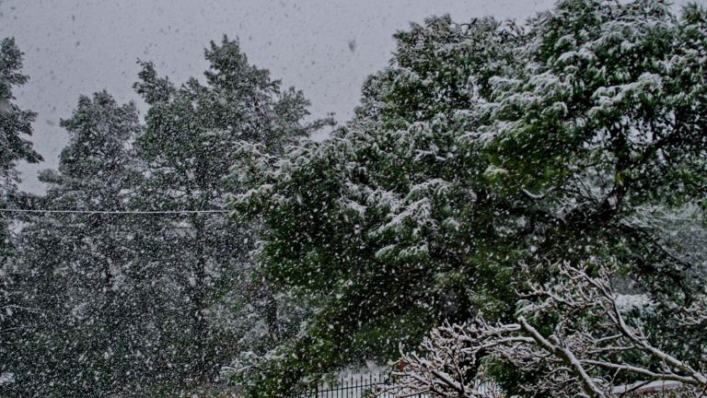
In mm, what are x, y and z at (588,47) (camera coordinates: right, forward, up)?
(3390, 6434, 2183)

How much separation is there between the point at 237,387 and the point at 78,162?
11.3 meters

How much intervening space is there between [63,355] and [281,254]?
41.7 feet

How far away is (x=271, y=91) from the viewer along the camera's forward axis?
57.3 feet

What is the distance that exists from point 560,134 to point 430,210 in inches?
96.6

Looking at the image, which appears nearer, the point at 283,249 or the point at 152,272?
the point at 283,249

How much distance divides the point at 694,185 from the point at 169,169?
16.1 m

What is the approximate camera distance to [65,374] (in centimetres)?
1591

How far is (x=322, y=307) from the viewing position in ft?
31.5

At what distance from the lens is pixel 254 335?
58.4 ft

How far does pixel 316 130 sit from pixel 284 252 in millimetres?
9956

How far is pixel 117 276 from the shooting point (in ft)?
63.0

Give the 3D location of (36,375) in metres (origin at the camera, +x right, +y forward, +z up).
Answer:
(-11.23, 15.80, -6.24)

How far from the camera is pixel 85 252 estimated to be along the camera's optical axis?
1795 centimetres

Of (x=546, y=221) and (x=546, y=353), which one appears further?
(x=546, y=221)

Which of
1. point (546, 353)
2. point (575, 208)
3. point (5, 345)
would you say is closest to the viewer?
point (546, 353)

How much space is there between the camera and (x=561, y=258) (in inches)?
288

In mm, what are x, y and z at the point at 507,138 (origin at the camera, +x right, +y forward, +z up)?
(2245, 6500, 878)

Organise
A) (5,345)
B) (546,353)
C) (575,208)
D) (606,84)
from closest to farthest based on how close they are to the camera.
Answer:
(546,353) → (606,84) → (575,208) → (5,345)

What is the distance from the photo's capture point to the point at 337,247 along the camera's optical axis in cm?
881

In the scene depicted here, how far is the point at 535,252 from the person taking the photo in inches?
317

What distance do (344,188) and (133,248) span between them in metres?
13.0

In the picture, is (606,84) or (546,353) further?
(606,84)
